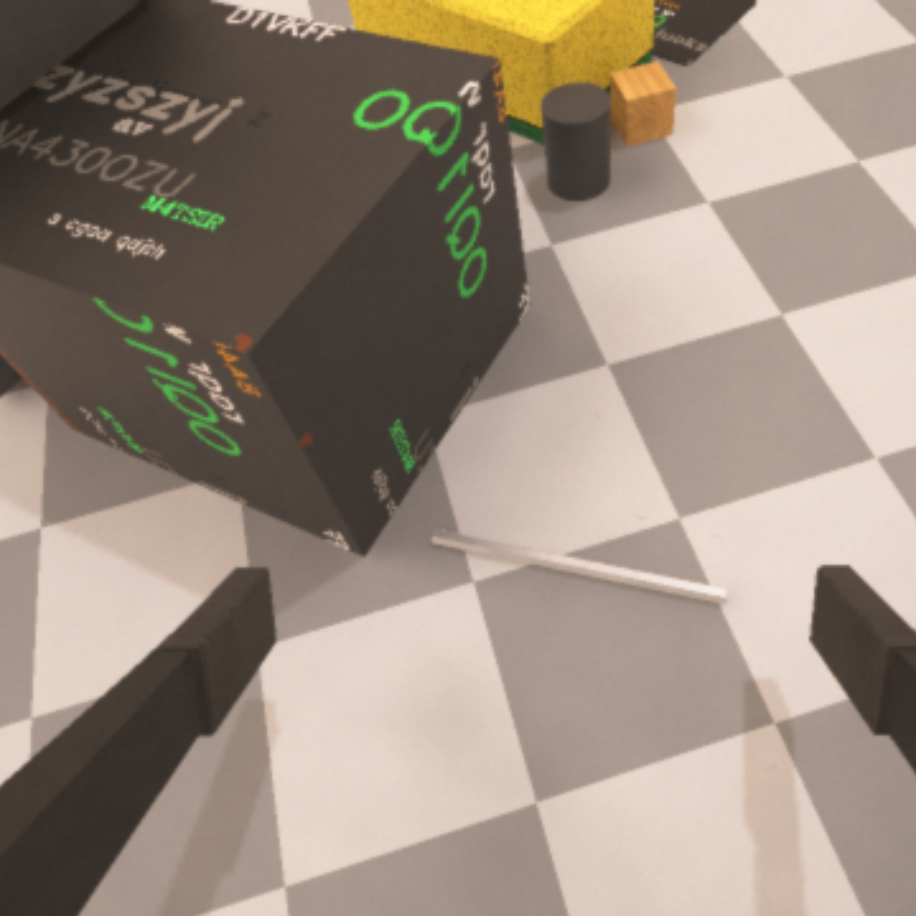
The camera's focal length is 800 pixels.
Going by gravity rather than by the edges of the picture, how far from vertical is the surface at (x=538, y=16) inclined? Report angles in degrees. 89°.
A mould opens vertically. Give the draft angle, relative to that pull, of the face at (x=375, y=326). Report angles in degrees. 0°.
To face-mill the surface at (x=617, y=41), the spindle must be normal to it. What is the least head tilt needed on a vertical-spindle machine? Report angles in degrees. 90°.
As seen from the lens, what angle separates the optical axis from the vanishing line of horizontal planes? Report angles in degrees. 54°.
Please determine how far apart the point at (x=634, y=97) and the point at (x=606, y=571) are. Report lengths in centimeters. 17.1cm.
